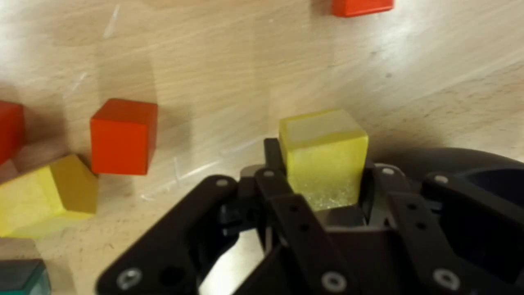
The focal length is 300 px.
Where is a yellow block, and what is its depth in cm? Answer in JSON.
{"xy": [326, 159], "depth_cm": 13.1}
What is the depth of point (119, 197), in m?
0.209
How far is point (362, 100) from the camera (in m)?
0.204
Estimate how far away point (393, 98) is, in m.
0.207
